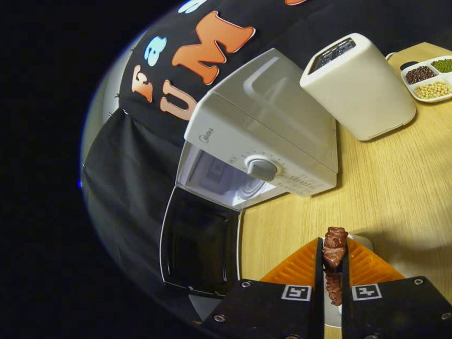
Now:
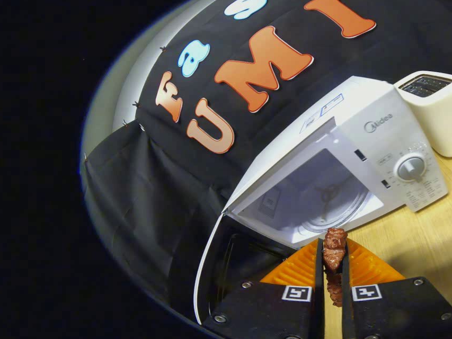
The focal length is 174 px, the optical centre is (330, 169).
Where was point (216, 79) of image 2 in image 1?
[173, 63]
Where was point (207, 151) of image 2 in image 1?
[180, 119]
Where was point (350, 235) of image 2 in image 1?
[267, 203]
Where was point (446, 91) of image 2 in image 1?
[331, 69]
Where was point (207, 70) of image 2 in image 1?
[167, 57]
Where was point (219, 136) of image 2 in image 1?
[185, 107]
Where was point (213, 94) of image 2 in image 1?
[173, 75]
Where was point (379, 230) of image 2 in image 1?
[284, 206]
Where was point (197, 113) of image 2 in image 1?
[165, 92]
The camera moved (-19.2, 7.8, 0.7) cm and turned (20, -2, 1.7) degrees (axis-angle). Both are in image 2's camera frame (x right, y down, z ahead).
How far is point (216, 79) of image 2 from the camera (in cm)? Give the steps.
In image 1: (173, 63)
Lens distortion: too large to triangulate
Depth ≈ 51.9 cm
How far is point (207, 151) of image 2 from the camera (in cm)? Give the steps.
In image 1: (180, 119)
Lens distortion: too large to triangulate
Depth ≈ 78.9 cm
